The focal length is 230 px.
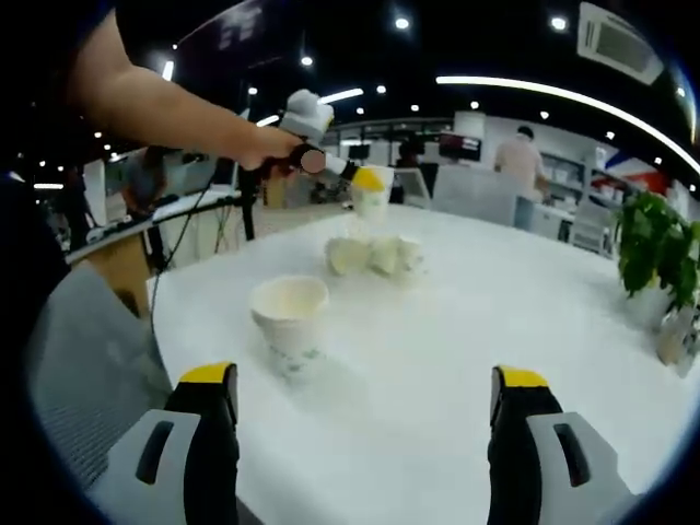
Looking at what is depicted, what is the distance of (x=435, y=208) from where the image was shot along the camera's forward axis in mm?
1170

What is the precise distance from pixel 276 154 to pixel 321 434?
0.342 m

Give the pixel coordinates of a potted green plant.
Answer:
[656, 249]

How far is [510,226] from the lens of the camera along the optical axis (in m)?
0.931

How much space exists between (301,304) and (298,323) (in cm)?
5.4

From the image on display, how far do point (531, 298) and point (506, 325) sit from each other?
0.133 metres

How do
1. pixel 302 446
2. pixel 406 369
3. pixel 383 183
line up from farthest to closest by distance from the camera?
pixel 383 183 → pixel 406 369 → pixel 302 446

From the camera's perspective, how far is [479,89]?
3207 mm

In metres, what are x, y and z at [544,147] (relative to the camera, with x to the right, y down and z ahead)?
(3.818, -2.485, 3.207)

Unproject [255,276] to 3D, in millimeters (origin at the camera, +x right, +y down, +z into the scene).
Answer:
(-218, 21, 444)

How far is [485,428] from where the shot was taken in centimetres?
15.6

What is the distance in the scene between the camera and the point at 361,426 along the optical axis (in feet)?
0.570

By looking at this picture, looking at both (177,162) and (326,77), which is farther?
(177,162)

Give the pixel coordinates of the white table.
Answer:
(470,328)

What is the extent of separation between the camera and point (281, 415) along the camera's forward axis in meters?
0.178

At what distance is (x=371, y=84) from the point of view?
359.7cm

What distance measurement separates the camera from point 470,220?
3.311 ft

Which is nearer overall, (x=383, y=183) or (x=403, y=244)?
(x=383, y=183)

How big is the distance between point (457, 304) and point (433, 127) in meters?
5.726
